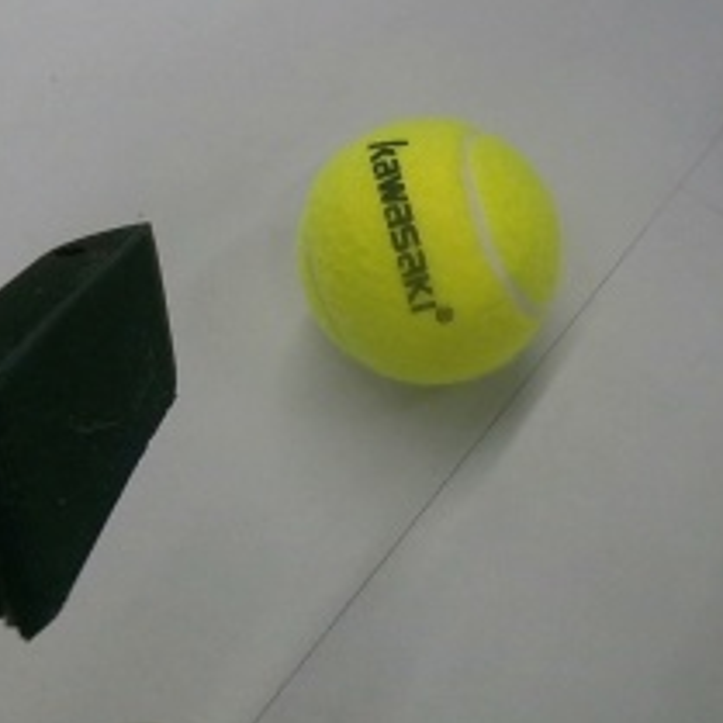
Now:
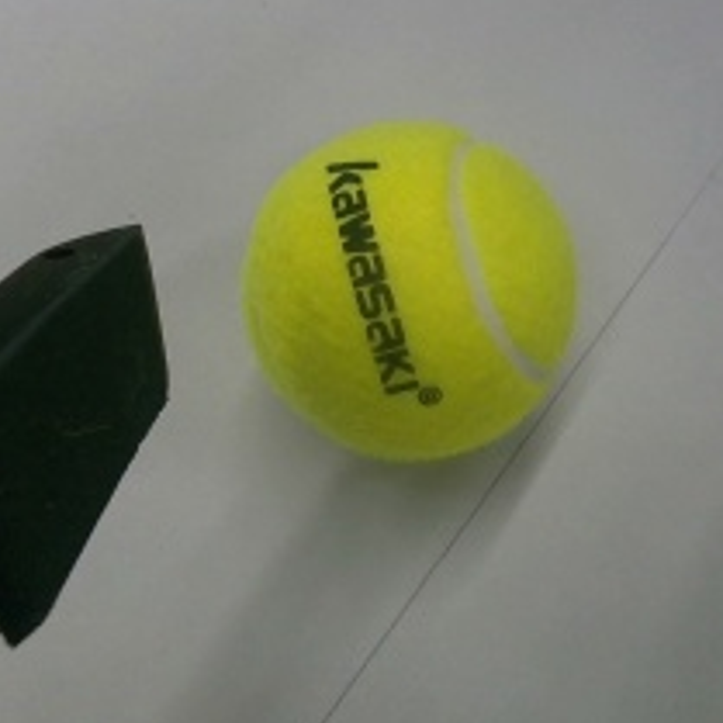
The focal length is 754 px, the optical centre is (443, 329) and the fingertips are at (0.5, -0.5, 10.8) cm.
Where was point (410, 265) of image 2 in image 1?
[432, 211]
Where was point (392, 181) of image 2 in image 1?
[419, 153]
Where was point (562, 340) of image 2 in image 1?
[548, 283]
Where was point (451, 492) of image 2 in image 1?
[457, 425]
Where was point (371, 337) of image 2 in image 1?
[401, 265]
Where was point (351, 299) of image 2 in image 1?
[386, 236]
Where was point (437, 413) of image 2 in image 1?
[450, 329]
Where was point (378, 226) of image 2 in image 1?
[408, 184]
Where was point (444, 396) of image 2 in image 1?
[455, 315]
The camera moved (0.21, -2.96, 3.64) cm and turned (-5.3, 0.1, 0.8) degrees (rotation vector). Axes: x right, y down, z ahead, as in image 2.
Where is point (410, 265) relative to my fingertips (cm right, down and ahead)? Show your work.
Same point in image 1: (432, 211)
Lens distortion: small
With the camera's turn undone = (432, 211) rotated by (5.3, -0.1, -0.8) degrees = (428, 138)
Disparity in y = 138 - 265 = -127 px
Pixels from centre = 138 - 329 = -191 px
Depth = (focal length * move down - pixels from centre * move ahead) / disparity = (754 * (-2.96) - (-191) * 3.64) / (-127) = (-2231.84 - (-695.24)) / (-127) = -1536.6 / (-127) = 12.1 cm
Right of the camera = (x - centre x) * depth / focal length = (410 - 443) * 12.1 / 754 = -0.5 cm
Down from the camera = (y - centre y) * depth / focal length = (265 - 329) * 12.1 / 754 = -1.0 cm
From the fingertips = (right, down, depth) - fingertips = (-0.5, -1.0, 12.1) - (0.5, -0.5, 10.8) = (-1.0, -0.5, 1.3) cm
Between the fingers? maybe
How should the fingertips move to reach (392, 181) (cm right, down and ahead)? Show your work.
Same point in image 1: (419, 153)
Lens distortion: small
With the camera's turn undone = (419, 153) rotated by (5.3, -0.1, -0.8) degrees = (414, 78)
Disparity in y = 78 - 181 = -103 px
Pixels from centre = 78 - 329 = -251 px
Depth = (focal length * move down - pixels from centre * move ahead) / disparity = (754 * (-2.96) - (-251) * 3.64) / (-103) = (-2231.84 - (-913.64)) / (-103) = -1318.2 / (-103) = 12.8 cm
Right of the camera = (x - centre x) * depth / focal length = (392 - 443) * 12.8 / 754 = -0.9 cm
Down from the camera = (y - centre y) * depth / focal length = (181 - 329) * 12.8 / 754 = -2.5 cm
From the fingertips = (right, down, depth) - fingertips = (-0.9, -2.5, 12.8) - (0.5, -0.5, 10.8) = (-1.4, -2.0, 2.0) cm
Between the fingers? no
